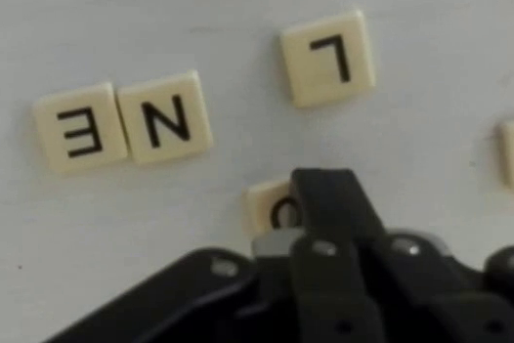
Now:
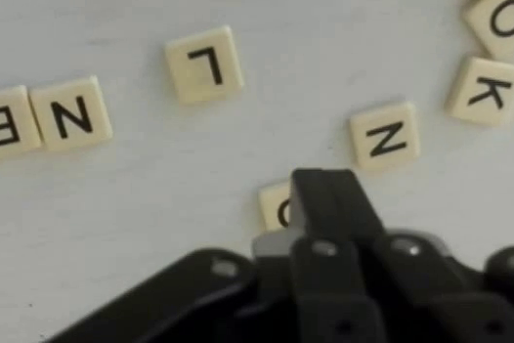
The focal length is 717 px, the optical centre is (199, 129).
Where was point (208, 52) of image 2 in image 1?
[335, 41]
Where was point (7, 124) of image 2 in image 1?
[88, 130]
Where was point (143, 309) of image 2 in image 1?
on the gripper
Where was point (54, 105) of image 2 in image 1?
[145, 106]
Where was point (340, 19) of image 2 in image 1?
[497, 1]
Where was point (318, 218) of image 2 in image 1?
on the gripper
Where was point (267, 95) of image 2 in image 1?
[403, 97]
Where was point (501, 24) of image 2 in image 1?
out of view
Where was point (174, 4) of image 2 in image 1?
out of view
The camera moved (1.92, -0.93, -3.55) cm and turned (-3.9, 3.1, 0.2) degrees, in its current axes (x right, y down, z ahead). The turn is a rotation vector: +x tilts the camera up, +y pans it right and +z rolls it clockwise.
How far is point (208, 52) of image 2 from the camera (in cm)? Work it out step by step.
Same point in image 1: (335, 41)
Lens distortion: small
Corrected for the turn = (335, 41) rotated by (3.9, -3.1, -0.2) degrees = (296, -8)
Parallax in x = 296 - 208 = 88 px
Pixels from centre = 296 - 199 = 97 px
Depth = (focal length * move right - pixels from centre * move ahead) / parallax = (717 * 1.92 - 97 * (-3.55)) / 88 = (1376.64 - (-344.35)) / 88 = 1720.99 / 88 = 19.6 cm
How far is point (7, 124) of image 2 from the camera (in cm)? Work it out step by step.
Same point in image 1: (88, 130)
Lens distortion: small
Corrected for the turn = (88, 130) rotated by (3.9, -3.1, -0.2) degrees = (48, 81)
Parallax in y = 81 - 124 = -43 px
Pixels from centre = 81 - 129 = -48 px
Depth = (focal length * move down - pixels from centre * move ahead) / parallax = (717 * (-0.93) - (-48) * (-3.55)) / (-43) = (-666.81 - 170.4) / (-43) = -837.21 / (-43) = 19.5 cm
